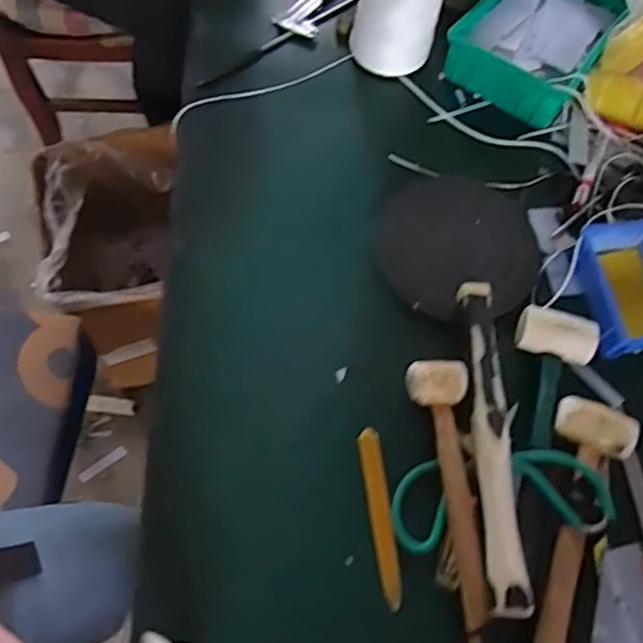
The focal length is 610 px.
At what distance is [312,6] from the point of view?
868mm

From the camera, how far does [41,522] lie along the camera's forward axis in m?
0.638

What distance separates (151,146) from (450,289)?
2.398 ft

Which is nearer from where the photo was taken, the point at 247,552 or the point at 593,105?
the point at 247,552

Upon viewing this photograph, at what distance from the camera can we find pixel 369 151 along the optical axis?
2.588 ft

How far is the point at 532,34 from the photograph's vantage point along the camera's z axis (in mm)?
824

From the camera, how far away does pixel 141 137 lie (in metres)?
1.154

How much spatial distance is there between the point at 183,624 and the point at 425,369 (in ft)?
1.086

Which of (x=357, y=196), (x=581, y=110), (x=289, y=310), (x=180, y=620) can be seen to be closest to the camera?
(x=180, y=620)

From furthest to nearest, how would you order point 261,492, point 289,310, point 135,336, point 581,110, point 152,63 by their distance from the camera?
point 152,63 → point 135,336 → point 581,110 → point 289,310 → point 261,492

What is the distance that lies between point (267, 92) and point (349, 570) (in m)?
0.604

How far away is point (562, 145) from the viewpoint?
2.704 ft

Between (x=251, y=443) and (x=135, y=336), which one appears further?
(x=135, y=336)

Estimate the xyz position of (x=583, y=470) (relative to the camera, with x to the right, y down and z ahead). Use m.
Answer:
(0.255, 0.145, 0.617)

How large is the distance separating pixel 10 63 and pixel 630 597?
4.786ft

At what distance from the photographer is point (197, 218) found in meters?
0.735

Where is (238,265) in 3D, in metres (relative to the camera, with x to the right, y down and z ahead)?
(-0.096, -0.065, 0.703)

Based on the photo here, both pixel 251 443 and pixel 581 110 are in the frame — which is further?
pixel 581 110

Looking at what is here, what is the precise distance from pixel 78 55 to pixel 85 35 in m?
0.064

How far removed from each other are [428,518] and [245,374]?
0.232m

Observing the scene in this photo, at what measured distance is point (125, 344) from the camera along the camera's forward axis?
3.949 feet

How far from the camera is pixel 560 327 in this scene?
66.9 centimetres

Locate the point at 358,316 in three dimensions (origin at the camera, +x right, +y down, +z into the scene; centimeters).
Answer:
(4.0, -0.5, 68.9)
